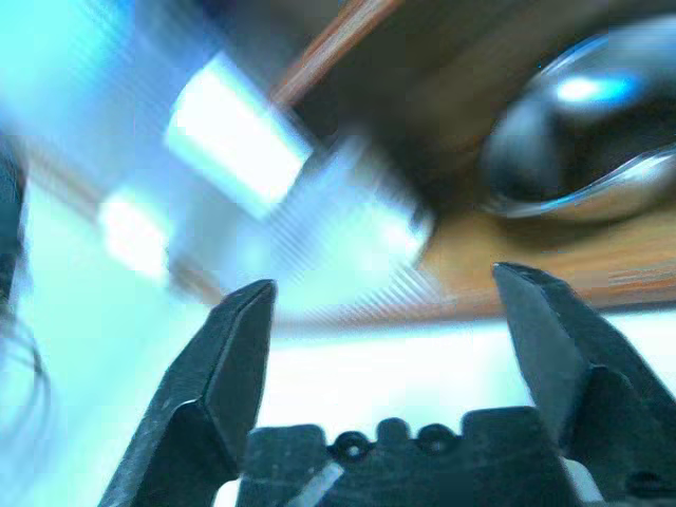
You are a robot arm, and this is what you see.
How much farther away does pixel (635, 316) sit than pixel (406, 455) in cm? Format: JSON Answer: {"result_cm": 9}
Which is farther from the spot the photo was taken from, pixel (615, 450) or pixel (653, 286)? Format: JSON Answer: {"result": "pixel (653, 286)"}
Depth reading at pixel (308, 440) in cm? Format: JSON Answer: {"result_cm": 6}
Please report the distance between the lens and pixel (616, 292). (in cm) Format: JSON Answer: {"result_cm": 16}
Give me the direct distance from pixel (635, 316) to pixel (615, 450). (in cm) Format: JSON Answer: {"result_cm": 11}
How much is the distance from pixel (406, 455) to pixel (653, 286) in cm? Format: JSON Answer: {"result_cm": 14}
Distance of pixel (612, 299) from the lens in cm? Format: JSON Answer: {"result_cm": 16}
